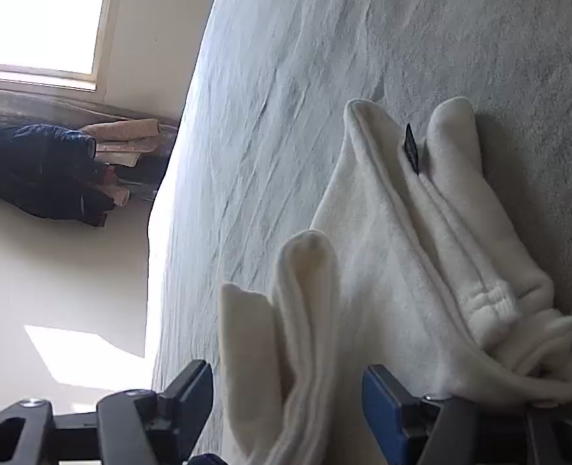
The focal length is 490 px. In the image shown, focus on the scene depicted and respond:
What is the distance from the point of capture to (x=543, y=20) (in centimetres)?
14.2

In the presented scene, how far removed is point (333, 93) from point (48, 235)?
8.906ft

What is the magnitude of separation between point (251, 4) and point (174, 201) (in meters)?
0.81

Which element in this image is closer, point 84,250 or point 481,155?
point 481,155

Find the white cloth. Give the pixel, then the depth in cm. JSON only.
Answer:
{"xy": [302, 319], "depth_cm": 15.8}

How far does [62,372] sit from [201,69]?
156.4 centimetres

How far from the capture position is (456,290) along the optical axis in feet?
0.38

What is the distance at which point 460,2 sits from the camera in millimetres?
193

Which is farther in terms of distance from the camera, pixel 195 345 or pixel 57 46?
pixel 57 46

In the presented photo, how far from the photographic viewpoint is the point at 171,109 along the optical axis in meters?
2.80

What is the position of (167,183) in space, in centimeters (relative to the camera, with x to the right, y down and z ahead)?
(-45.1, -18.9, 182.3)

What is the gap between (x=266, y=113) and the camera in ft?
1.70

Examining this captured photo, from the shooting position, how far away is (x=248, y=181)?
53.9 cm

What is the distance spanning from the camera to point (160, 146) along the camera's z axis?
2.85 m

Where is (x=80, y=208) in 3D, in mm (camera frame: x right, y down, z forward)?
(-1175, -147, 2631)

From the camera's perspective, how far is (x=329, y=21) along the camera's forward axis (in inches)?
14.24

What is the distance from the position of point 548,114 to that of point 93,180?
2727 mm

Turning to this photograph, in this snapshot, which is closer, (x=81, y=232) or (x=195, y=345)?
(x=195, y=345)

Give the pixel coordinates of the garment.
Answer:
(400, 246)
